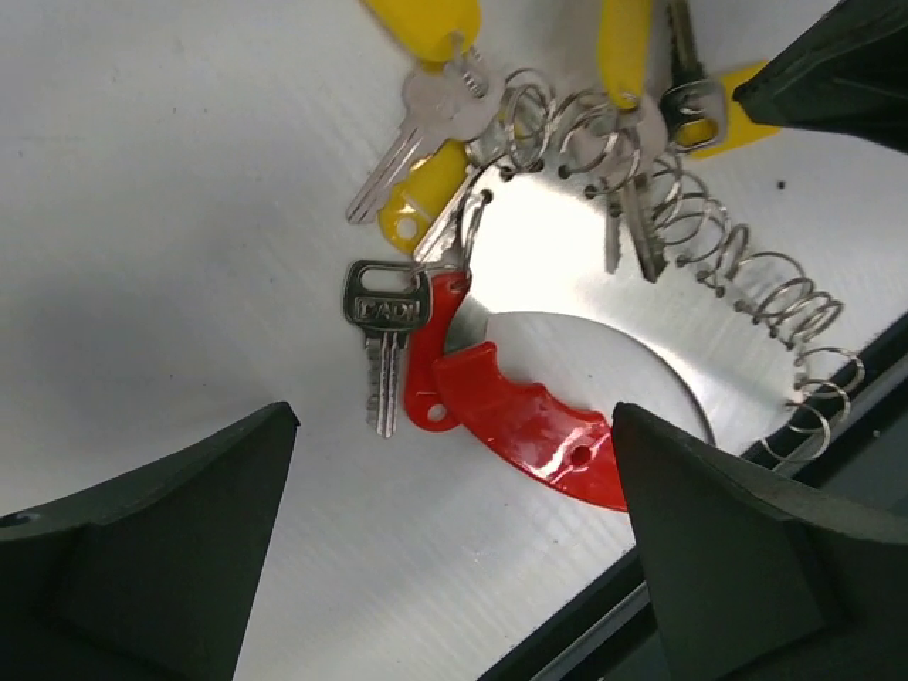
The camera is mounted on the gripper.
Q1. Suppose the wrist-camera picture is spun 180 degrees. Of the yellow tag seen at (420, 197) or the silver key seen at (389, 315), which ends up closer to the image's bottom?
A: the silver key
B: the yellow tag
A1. B

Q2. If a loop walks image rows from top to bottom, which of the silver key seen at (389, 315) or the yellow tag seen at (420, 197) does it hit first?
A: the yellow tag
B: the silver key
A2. A

